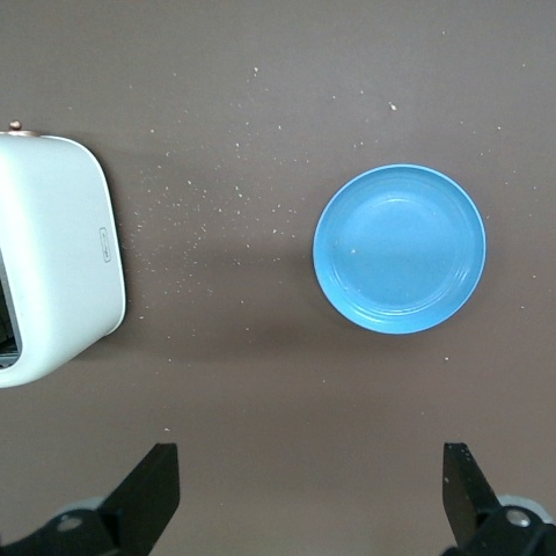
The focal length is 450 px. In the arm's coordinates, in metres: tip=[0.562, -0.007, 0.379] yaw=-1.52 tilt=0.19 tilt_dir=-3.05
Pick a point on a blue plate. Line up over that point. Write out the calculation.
Blue plate: at (400, 240)
Going straight down, the gripper lands at: (329, 247)
Gap right in the image ≈ 0.083 m
Gap up in the image ≈ 0.005 m
Image right, in the arm's axes = (cos(yaw), sin(yaw)) = (cos(-1.52), sin(-1.52)) = (0.051, -0.999)
Image up, in the arm's axes = (-sin(yaw), cos(yaw)) = (0.999, 0.051)
Move = gap right · image right + gap up · image up = 0.083 · (0.051, -0.999) + 0.005 · (0.999, 0.051) = (0.009, -0.083) m
Goal = tip + move = (0.562, -0.007) + (0.009, -0.083) = (0.571, -0.090) m
Length of the move = √(0.009² + (-0.083)²) = 0.083 m
Lined up already (within 0.02 m)? 0.083 ≥ 0.02, so no
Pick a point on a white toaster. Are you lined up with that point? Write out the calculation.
White toaster: at (44, 295)
Going straight down, the gripper lands at: (329, 247)
Gap right in the image ≈ -0.246 m
Gap up in the image ≈ -0.010 m
Image right, in the arm's axes = (cos(yaw), sin(yaw)) = (cos(-1.52), sin(-1.52)) = (0.051, -0.999)
Image up, in the arm's axes = (-sin(yaw), cos(yaw)) = (0.999, 0.051)
Move = gap right · image right + gap up · image up = -0.246 · (0.051, -0.999) + (-0.010) · (0.999, 0.051) = (-0.023, 0.245) m
Goal = tip + move = (0.562, -0.007) + (-0.023, 0.245) = (0.539, 0.238) m
Length of the move = √((-0.023)² + 0.245²) = 0.246 m
Lined up (within 0.02 m)? 0.246 ≥ 0.02, so no
